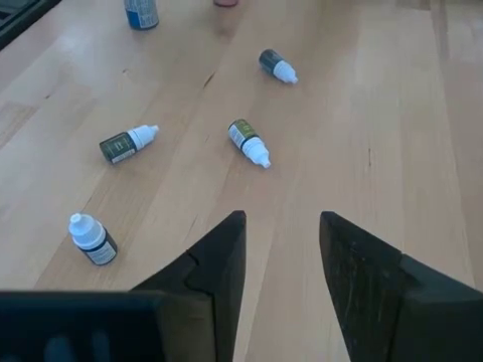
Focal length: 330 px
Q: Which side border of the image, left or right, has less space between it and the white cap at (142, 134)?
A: left
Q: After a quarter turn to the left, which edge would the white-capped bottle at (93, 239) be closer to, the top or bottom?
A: bottom
